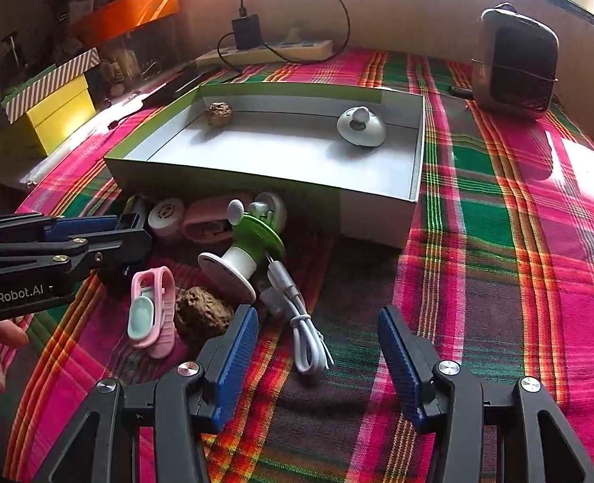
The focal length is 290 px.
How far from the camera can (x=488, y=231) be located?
0.156 m

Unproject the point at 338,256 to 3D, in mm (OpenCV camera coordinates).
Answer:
(22, 8, 158)

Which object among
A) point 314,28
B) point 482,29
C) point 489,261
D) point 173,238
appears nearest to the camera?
point 489,261

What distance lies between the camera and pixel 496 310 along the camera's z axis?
12.3 centimetres

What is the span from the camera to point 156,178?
0.627ft

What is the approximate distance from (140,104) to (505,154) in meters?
0.510

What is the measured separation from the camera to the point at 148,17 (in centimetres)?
40.3

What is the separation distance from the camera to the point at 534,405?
1.87 inches

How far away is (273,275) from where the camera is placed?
136 mm

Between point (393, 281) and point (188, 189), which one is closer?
point (393, 281)

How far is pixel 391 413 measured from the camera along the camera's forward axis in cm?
10.1

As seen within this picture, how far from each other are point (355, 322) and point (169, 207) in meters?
0.131

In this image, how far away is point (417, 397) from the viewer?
6.6 cm

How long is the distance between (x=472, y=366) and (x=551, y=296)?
7.4 centimetres

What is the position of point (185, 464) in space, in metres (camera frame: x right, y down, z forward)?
(-0.024, 0.046, 0.044)

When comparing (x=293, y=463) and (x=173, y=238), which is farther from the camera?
(x=173, y=238)

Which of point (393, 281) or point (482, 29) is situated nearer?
point (393, 281)

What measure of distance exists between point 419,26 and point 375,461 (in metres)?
0.616

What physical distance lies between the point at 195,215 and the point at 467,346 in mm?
161

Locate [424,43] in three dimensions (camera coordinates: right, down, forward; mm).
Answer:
(238, -381, 421)

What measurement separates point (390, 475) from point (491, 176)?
0.217m

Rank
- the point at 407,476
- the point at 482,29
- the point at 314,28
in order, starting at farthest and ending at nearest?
the point at 314,28
the point at 482,29
the point at 407,476

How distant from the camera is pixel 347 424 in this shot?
0.101 metres
